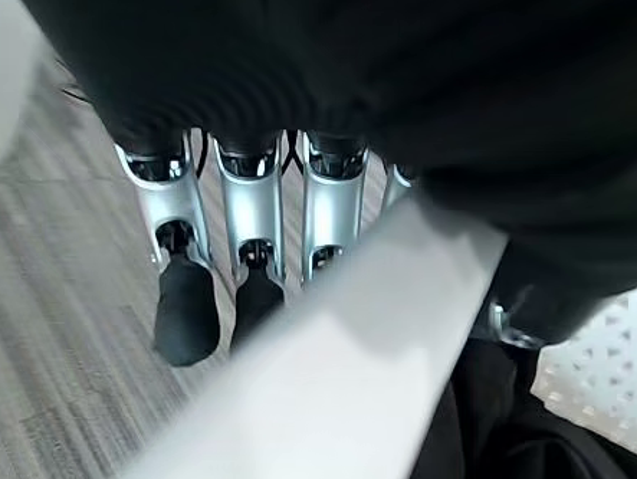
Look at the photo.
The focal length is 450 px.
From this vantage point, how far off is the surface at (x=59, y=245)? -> The surface at (x=59, y=245) has a depth from the camera of 79.4 centimetres.
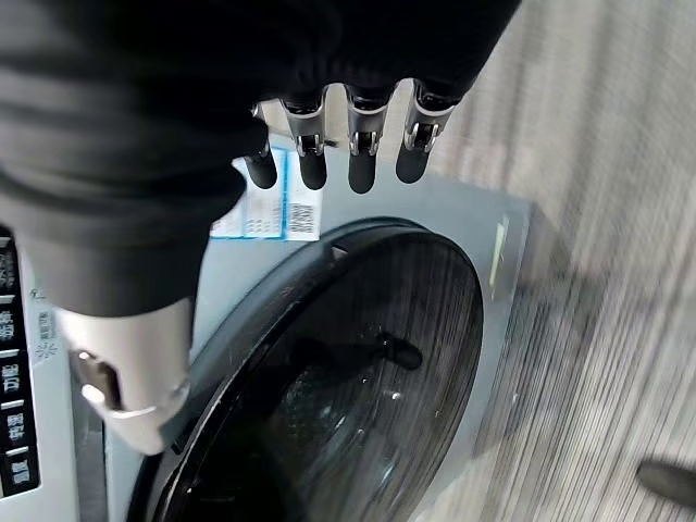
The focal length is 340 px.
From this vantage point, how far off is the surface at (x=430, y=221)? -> The surface at (x=430, y=221) has a depth from the camera of 37.7 centimetres.
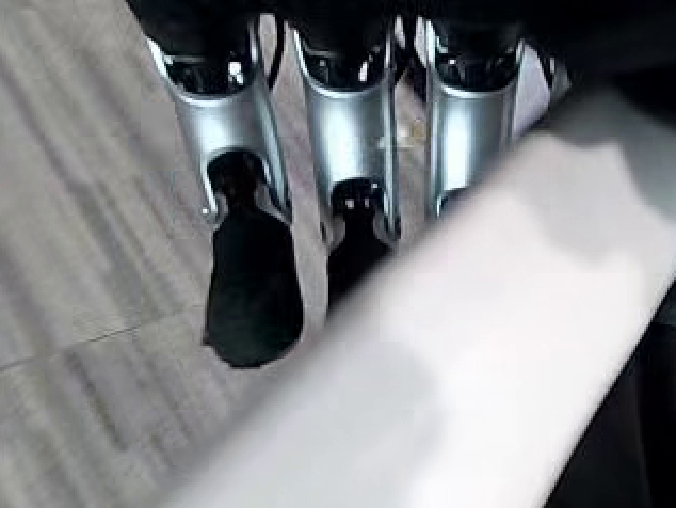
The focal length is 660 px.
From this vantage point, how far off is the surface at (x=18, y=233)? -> The surface at (x=18, y=233) has a depth from the camera of 77.1 centimetres.
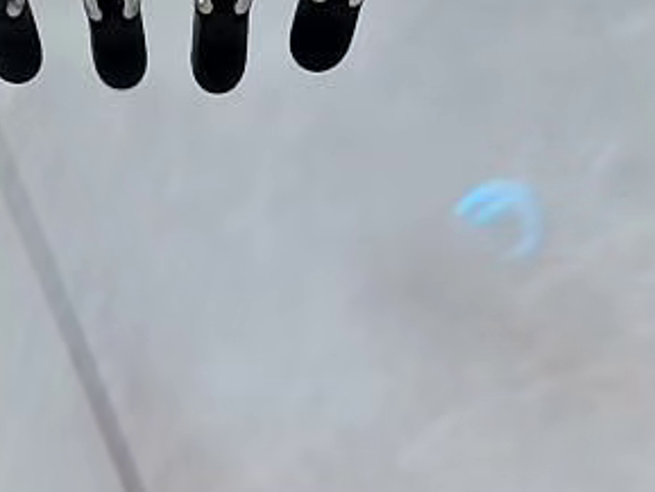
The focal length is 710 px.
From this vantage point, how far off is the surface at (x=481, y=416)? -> The surface at (x=481, y=416) has a depth from the camera of 50.2 centimetres.
